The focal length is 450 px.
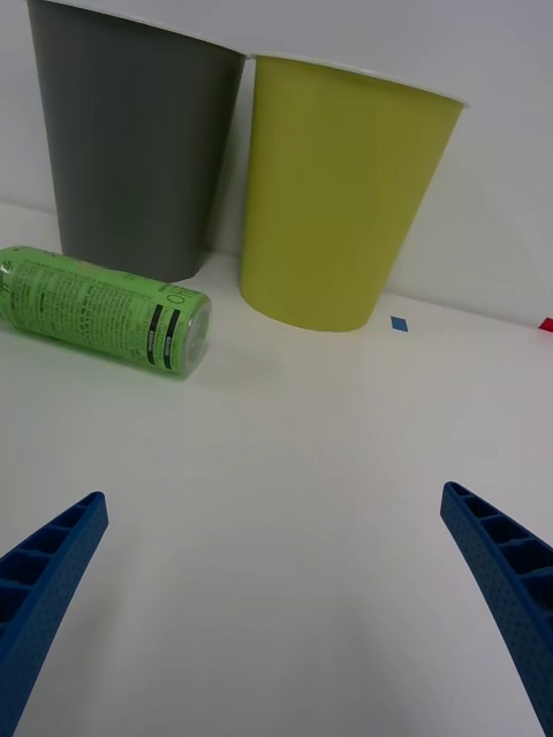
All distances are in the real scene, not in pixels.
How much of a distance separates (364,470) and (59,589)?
22.6cm

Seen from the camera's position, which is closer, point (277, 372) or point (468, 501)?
point (468, 501)

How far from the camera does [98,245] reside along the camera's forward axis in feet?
1.510

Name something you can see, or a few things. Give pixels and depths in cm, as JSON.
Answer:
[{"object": "gray bin", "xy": [135, 150], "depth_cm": 40.5}, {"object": "light green bin", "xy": [341, 190], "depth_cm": 39.2}]

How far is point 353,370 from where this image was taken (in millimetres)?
420

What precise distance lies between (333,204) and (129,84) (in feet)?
0.645

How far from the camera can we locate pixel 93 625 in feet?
0.611

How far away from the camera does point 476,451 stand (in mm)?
349

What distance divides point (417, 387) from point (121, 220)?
328 mm

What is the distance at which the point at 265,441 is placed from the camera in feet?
1.010

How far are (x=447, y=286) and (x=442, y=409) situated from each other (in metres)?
0.286

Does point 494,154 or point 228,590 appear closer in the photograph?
point 228,590

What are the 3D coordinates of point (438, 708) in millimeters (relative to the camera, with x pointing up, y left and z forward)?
(-142, -68, 186)

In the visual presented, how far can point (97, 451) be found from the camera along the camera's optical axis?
0.268m

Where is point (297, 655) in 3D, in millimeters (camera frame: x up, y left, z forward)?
(-124, -10, 193)

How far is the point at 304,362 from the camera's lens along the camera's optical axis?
41.4 cm

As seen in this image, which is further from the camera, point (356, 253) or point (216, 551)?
point (356, 253)

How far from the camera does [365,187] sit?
0.390 meters
